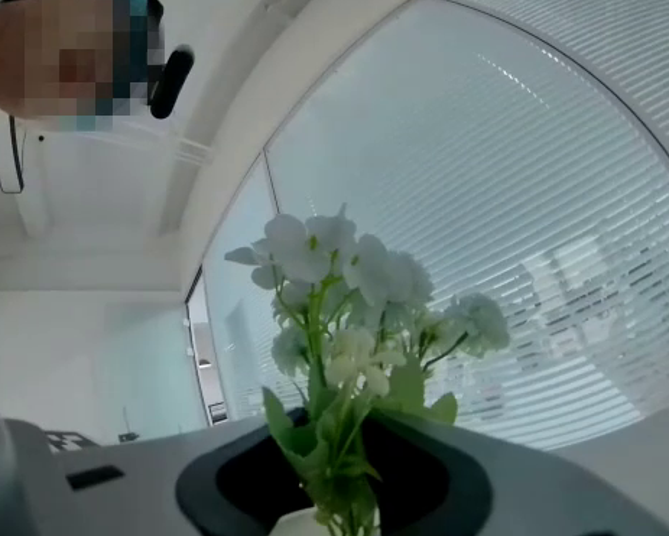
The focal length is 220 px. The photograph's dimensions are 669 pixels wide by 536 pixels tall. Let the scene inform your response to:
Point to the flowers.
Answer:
(351, 289)

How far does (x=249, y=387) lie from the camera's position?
1109 millimetres

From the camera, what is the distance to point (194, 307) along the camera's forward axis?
86.37 inches

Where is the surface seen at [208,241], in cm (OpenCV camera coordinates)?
(-101.3, -23.1, 166.5)

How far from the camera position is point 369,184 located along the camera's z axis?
0.669m

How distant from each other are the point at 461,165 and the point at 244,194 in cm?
118.8

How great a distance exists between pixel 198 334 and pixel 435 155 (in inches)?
105.40

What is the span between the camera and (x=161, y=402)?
1.663 m

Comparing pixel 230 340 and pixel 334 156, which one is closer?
pixel 334 156

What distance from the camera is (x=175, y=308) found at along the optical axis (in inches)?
89.74

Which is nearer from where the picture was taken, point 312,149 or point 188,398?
point 312,149

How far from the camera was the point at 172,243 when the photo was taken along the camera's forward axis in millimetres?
2571

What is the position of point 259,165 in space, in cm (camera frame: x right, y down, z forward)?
(-42.9, -59.4, 120.1)

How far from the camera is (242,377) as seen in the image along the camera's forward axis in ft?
3.879

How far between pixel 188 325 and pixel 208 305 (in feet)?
3.278

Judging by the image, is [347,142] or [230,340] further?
[230,340]

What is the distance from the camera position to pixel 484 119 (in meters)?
0.435

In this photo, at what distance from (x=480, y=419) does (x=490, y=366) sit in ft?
0.437
